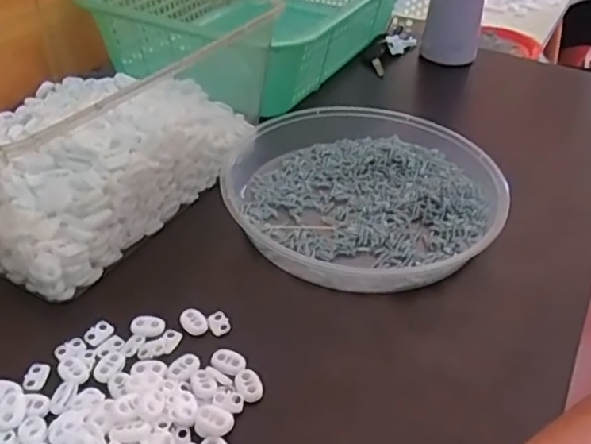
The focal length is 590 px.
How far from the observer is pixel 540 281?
0.452 m

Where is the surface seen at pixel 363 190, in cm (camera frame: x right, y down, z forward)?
(6.2, -2.9, 53.3)

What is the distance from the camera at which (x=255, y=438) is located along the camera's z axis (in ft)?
1.136

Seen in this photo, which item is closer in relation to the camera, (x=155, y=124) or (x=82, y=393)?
(x=82, y=393)

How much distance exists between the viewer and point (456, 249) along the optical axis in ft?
1.535

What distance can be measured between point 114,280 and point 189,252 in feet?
0.205

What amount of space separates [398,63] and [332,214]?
380 mm

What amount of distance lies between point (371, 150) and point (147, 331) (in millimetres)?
280

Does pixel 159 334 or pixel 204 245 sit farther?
pixel 204 245

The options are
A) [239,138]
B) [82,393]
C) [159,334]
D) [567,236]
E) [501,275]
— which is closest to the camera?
[82,393]

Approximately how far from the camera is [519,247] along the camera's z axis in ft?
1.504

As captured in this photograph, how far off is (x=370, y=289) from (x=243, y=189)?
156mm

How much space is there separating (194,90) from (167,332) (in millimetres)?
275

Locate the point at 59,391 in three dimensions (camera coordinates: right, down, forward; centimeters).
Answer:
(-14.2, 10.2, 36.0)

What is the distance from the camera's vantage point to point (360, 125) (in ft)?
1.943

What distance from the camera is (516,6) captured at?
50.14 inches

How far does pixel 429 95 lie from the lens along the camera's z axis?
2.629 ft

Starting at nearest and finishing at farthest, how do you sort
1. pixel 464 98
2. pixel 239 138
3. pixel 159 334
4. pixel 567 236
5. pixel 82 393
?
pixel 82 393 → pixel 159 334 → pixel 567 236 → pixel 239 138 → pixel 464 98

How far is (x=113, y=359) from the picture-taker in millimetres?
383

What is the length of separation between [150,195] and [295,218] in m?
0.123

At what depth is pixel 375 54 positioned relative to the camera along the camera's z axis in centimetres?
77.5

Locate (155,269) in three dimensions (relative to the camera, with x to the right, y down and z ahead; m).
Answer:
(-0.108, 0.037, 0.456)

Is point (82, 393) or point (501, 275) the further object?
point (501, 275)
